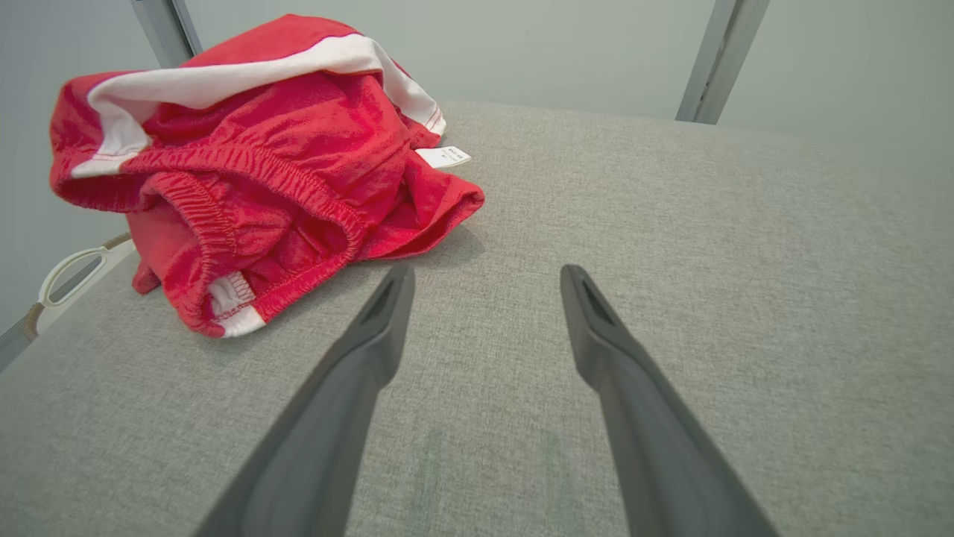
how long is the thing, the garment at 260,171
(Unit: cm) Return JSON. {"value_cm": 21.6}
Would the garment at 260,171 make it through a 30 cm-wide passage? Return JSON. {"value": true}
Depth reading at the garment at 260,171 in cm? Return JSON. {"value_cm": 17.2}
